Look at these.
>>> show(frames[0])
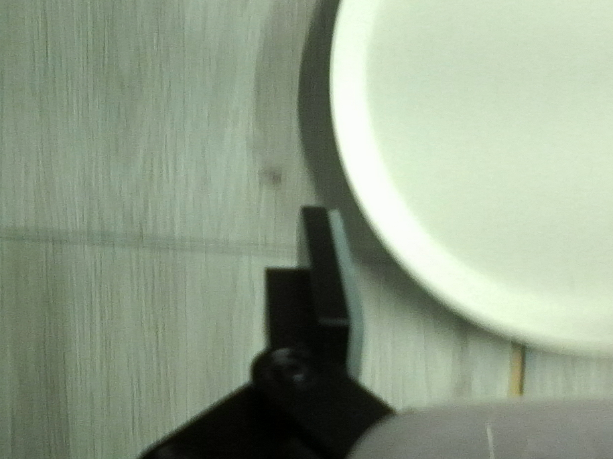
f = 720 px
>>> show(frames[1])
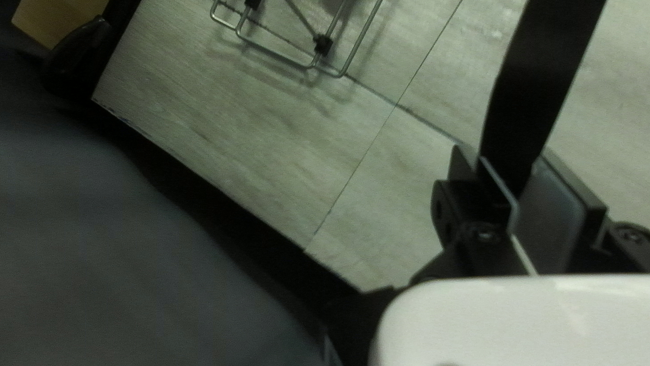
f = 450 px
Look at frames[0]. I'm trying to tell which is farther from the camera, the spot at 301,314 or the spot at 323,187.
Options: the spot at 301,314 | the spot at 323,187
the spot at 323,187
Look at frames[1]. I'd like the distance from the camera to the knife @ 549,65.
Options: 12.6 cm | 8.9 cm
12.6 cm
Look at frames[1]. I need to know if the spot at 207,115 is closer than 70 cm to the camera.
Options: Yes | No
Yes
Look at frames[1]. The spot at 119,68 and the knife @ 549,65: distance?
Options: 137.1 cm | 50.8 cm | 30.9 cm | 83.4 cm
50.8 cm
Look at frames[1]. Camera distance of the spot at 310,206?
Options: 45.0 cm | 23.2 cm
45.0 cm
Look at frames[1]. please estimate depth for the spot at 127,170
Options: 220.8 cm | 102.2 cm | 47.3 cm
47.3 cm
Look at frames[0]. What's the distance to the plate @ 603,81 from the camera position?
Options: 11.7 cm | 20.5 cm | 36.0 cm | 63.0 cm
36.0 cm
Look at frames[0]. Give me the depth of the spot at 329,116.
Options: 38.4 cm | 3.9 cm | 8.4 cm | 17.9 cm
38.4 cm
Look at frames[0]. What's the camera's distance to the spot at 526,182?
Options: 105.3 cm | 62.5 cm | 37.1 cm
37.1 cm
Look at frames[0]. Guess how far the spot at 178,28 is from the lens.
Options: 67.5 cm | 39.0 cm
39.0 cm
